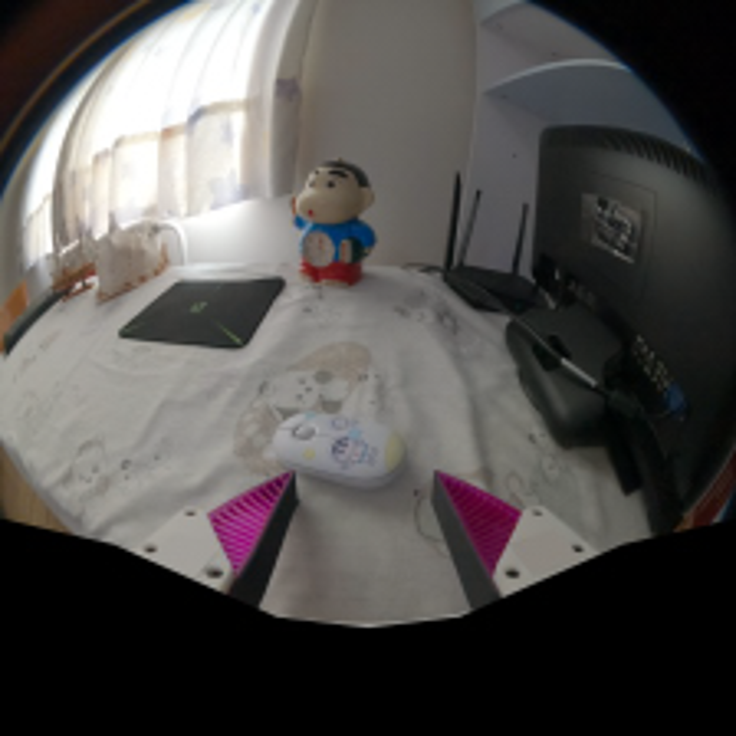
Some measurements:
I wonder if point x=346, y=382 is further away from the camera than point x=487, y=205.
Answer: nope
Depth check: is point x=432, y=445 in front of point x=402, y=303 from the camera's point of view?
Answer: yep
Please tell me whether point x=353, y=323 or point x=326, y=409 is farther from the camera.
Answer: point x=353, y=323
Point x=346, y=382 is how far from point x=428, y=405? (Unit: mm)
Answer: 89 millimetres
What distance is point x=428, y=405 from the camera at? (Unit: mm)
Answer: 287 millimetres
